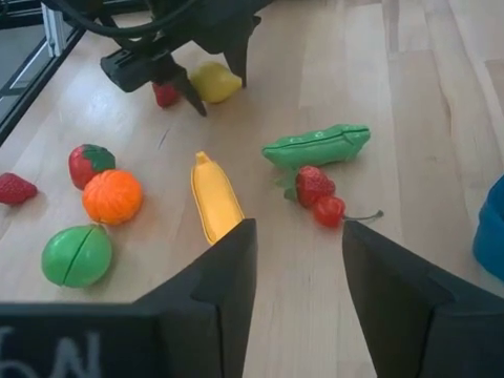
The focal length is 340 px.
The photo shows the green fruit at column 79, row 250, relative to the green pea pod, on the left.
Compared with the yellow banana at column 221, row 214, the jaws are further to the right in the image.
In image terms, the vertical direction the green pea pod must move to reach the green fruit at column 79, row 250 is down.
